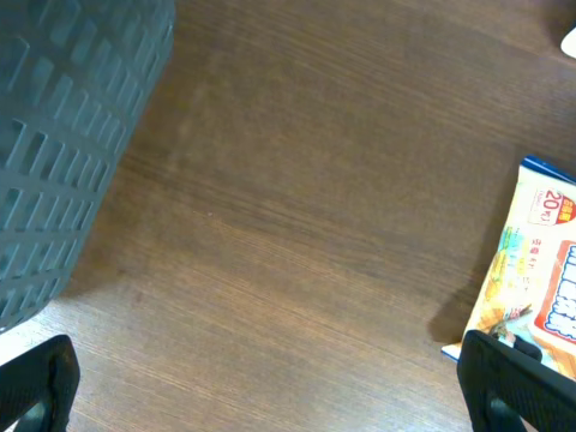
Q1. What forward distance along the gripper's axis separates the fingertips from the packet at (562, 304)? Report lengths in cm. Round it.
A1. Around 22 cm.

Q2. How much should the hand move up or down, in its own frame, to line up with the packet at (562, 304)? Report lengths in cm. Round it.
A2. Down 16 cm.

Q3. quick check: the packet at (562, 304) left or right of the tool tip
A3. Right.

